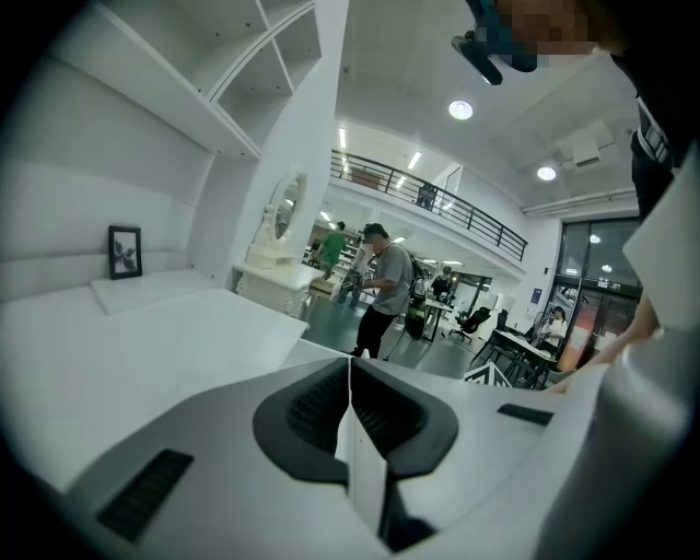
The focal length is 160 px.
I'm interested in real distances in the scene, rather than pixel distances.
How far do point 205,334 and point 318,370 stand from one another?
40.3cm

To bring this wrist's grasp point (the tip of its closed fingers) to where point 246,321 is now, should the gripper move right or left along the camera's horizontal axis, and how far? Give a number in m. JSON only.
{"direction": "left", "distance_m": 0.322}

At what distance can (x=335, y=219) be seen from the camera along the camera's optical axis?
467.6cm

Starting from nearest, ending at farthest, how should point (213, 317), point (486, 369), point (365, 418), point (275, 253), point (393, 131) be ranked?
point (365, 418) → point (486, 369) → point (213, 317) → point (275, 253) → point (393, 131)

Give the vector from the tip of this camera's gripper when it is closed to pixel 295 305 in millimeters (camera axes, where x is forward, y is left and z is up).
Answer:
(988, 388, -138)

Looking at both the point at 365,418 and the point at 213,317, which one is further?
the point at 213,317

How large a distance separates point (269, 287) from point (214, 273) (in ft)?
1.424

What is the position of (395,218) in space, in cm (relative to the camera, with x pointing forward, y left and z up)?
(453.8, -128.2, 173.3)

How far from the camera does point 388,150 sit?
4345mm

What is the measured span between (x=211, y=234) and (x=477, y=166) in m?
6.884

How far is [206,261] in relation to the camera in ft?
1.806

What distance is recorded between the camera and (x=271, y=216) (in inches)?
44.61

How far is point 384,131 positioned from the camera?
13.113 ft

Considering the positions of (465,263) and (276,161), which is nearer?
(276,161)

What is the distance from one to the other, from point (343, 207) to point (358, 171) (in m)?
1.145

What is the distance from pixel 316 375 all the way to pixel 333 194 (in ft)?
16.166

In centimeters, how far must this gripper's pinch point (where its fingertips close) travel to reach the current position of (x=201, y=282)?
71.5

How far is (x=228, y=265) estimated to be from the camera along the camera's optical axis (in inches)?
22.24

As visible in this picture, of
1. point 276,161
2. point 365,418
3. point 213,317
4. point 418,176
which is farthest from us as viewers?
point 418,176

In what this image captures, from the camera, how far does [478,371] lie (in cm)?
20.8

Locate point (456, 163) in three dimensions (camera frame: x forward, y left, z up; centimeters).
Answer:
(437.9, -358.1, 389.4)

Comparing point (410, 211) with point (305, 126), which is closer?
point (305, 126)

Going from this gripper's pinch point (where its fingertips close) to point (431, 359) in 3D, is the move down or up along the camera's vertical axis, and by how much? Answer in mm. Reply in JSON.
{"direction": "down", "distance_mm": 1437}

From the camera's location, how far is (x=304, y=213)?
1.899 metres

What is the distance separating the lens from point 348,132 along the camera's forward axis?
4.202 metres

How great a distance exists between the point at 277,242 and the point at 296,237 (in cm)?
54.1

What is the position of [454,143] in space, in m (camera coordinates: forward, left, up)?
(3.646, -3.093, 4.025)
